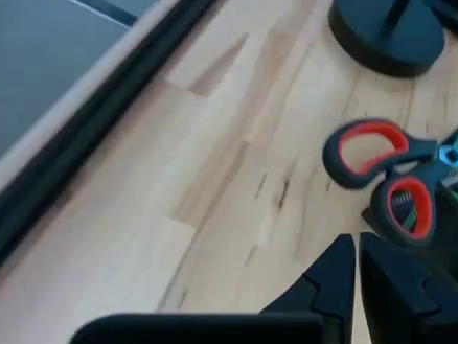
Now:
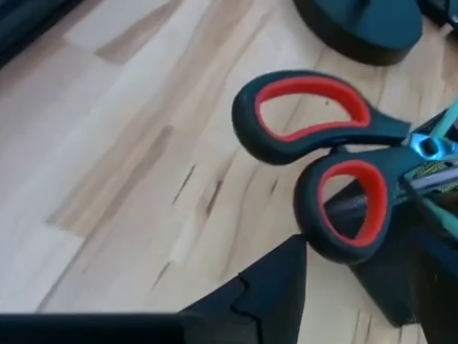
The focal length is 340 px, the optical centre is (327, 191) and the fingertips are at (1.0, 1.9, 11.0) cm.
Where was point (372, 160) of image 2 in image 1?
[416, 175]
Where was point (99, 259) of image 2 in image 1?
[208, 244]
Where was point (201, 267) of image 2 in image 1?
[279, 247]
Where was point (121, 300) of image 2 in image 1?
[226, 273]
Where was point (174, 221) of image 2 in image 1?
[256, 214]
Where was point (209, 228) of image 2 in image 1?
[282, 218]
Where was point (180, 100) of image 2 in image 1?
[251, 121]
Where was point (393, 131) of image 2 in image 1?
[425, 149]
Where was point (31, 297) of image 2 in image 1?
[166, 271]
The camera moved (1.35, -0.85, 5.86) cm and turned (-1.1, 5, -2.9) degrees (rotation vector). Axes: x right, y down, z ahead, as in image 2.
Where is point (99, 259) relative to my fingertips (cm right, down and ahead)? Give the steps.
Match in image 1: (208, 244)
Lens distortion: small
Corrected for the turn = (208, 244) rotated by (1.1, -5, 2.9) degrees = (171, 232)
Parallax in x = 171 - 99 = 72 px
Pixels from centre = 171 - 327 = -156 px
Depth = (focal length * move right - pixels from centre * move ahead) / parallax = (340 * 1.35 - (-156) * 5.86) / 72 = (459 - (-914.16)) / 72 = 1373.16 / 72 = 19.1 cm
Right of the camera ~ -13.0 cm
Down from the camera ~ 3.9 cm
Offset = (right, down, depth) - fingertips = (-13.0, 3.9, 19.1) - (1.0, 1.9, 11.0) = (-14.0, 2.0, 8.1) cm
If I closed now, would that point be between the fingertips? no
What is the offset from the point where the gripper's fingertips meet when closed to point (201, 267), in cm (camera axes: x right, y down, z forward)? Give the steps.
Match in image 1: (279, 247)
Lens distortion: small
Corrected for the turn = (279, 247) rotated by (1.1, -5, 2.9) degrees = (246, 238)
Parallax in x = 246 - 201 = 45 px
Pixels from centre = 246 - 327 = -81 px
Depth = (focal length * move right - pixels from centre * move ahead) / parallax = (340 * 1.35 - (-81) * 5.86) / 45 = (459 - (-474.66)) / 45 = 933.66 / 45 = 20.7 cm
Right of the camera = (x - centre x) * depth / focal length = (201 - 327) * 20.7 / 340 = -7.7 cm
Down from the camera = (y - centre y) * depth / focal length = (267 - 191) * 20.7 / 340 = 4.6 cm
Offset = (right, down, depth) - fingertips = (-7.7, 4.6, 20.7) - (1.0, 1.9, 11.0) = (-8.7, 2.7, 9.7) cm
If I closed now, would that point be between the fingertips? no
